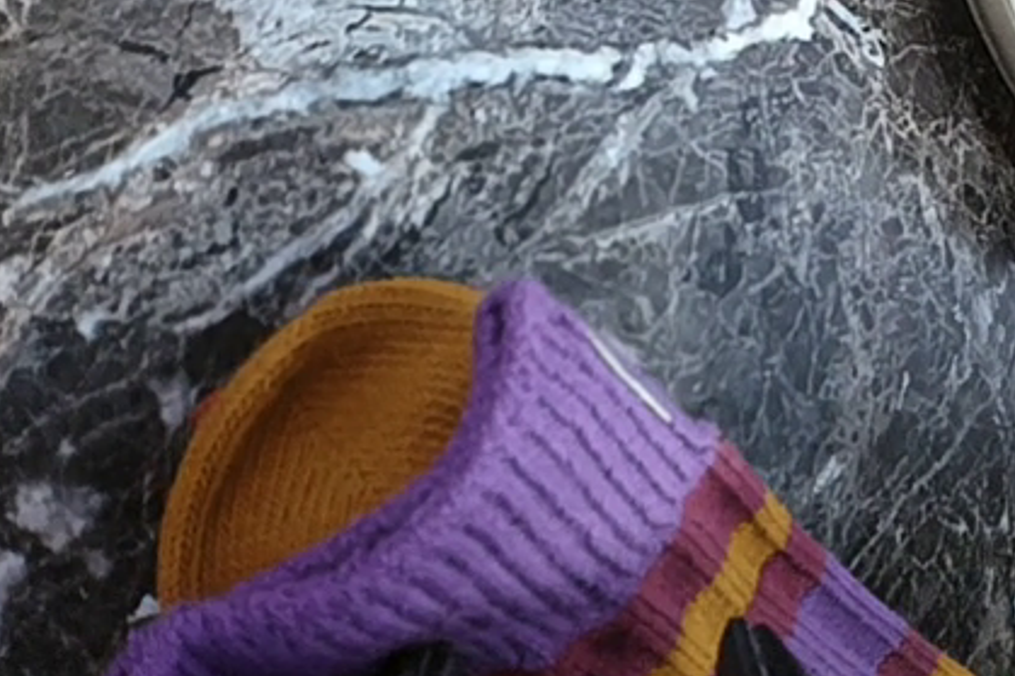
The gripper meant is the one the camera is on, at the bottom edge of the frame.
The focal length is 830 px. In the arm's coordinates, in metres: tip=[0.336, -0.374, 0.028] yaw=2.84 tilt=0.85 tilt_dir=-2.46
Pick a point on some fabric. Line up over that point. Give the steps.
Fabric: pixel (585, 539)
Where the gripper would land: (568, 653)
Gap right in the picture ≈ -0.004 m
Gap up in the picture ≈ 0.016 m
Picture right, in the arm's axes = (cos(yaw), sin(yaw)) = (cos(2.84), sin(2.84)) = (-0.955, 0.297)
Picture up, in the arm's axes = (-sin(yaw), cos(yaw)) = (-0.297, -0.955)
Move = gap right · picture right + gap up · picture up = -0.004 · (-0.955, 0.297) + 0.016 · (-0.297, -0.955) = (-0.001, -0.016) m
New position = tip + move = (0.336, -0.374) + (-0.001, -0.016) = (0.335, -0.390) m
Distance to move = √((-0.001)² + (-0.016)²) = 0.016 m
Lined up to begin with (within 0.02 m)? 0.016 < 0.02, so yes
